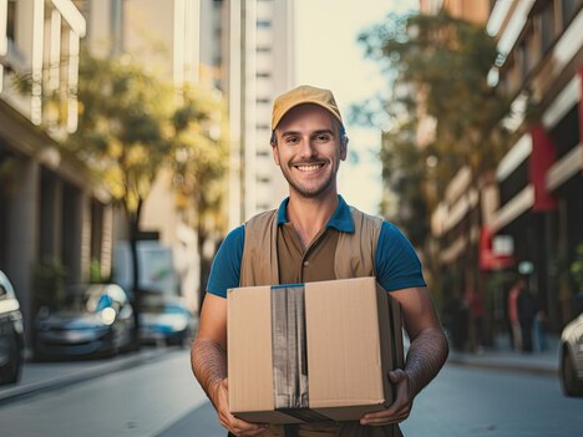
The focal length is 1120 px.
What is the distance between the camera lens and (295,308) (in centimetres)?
275

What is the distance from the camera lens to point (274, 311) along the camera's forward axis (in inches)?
109

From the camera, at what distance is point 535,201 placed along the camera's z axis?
3481cm

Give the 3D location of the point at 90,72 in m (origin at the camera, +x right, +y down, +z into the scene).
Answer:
(-6.03, -4.37, 33.65)

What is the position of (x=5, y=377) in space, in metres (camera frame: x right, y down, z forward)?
(-4.38, 2.44, 17.23)

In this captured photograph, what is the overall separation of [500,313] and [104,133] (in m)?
19.6

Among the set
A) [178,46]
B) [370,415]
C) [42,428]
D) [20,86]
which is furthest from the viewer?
[178,46]

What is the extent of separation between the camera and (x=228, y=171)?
43430 mm

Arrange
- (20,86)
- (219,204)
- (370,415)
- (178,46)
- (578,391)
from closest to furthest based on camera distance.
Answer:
(370,415) → (578,391) → (20,86) → (219,204) → (178,46)

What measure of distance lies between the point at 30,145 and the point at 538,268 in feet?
63.8

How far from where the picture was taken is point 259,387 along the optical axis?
273cm

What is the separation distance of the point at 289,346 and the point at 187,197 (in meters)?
43.2

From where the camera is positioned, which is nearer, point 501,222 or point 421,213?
point 501,222

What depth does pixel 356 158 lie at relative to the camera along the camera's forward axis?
36.5 meters

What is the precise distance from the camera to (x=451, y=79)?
3037cm

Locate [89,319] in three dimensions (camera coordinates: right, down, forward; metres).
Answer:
(-4.51, 2.25, 25.03)

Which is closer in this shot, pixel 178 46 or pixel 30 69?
pixel 30 69

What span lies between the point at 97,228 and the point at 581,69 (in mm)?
24246

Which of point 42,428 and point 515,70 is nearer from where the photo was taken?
point 42,428

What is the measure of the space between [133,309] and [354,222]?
28.6 meters

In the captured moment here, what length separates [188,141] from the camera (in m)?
36.1

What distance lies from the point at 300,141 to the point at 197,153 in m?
36.3

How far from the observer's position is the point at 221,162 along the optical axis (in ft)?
137
